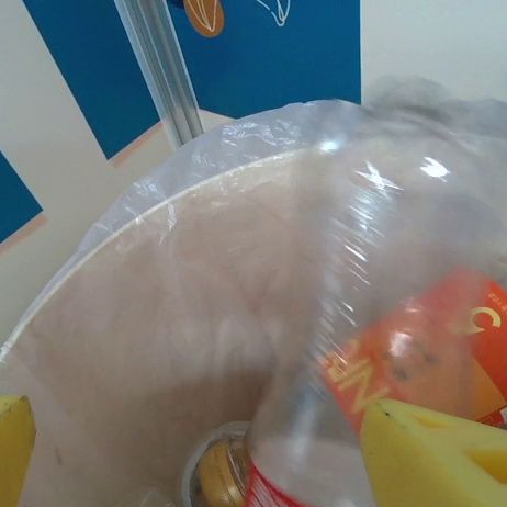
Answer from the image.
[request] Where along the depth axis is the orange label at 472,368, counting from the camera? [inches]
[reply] 6.1 inches
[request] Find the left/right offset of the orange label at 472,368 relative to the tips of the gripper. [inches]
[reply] right: 3.9 inches
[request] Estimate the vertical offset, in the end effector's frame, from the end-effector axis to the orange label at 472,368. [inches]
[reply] down: 1.2 inches
